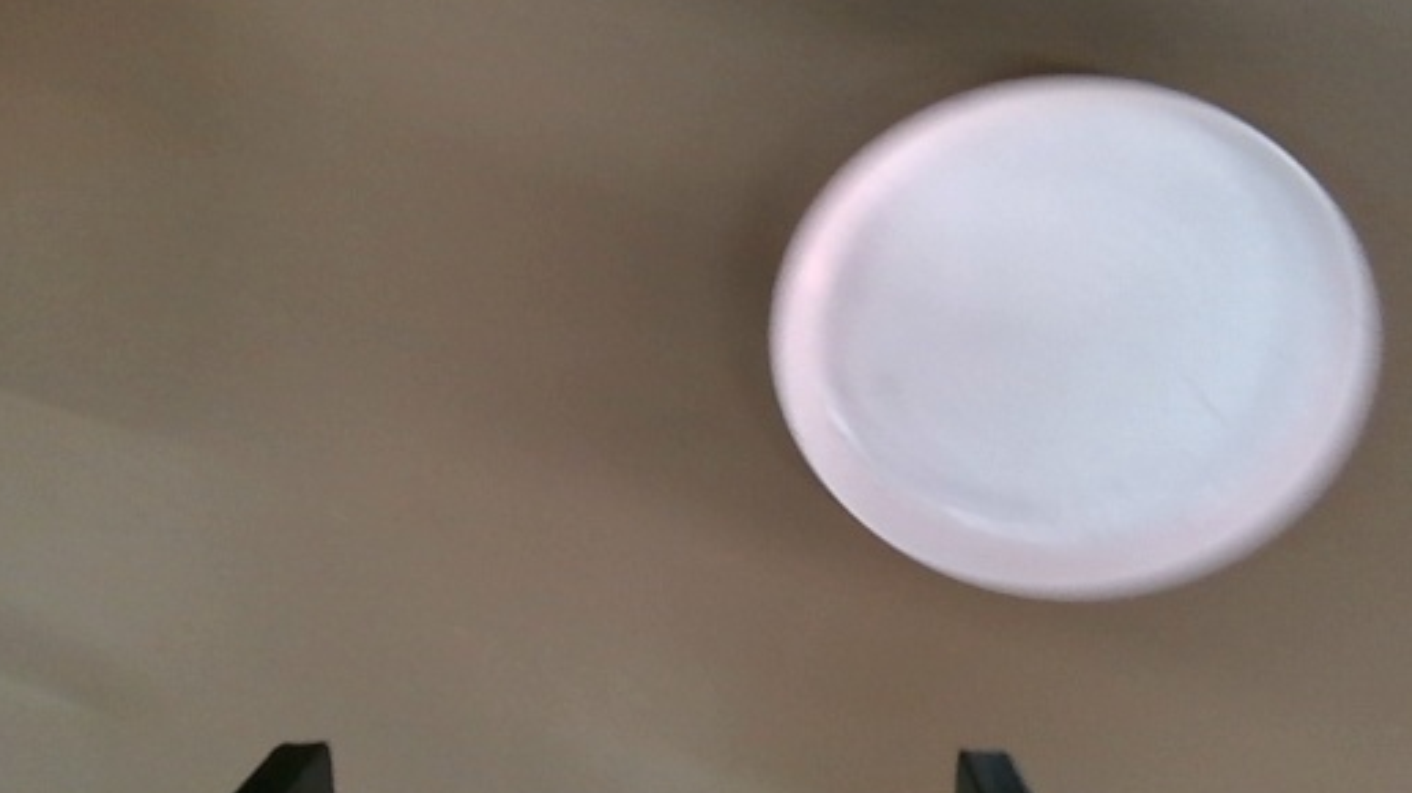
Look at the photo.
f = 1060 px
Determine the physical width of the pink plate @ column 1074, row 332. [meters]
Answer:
About 0.191 m.
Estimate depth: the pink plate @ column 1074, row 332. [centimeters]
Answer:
About 35.5 cm.
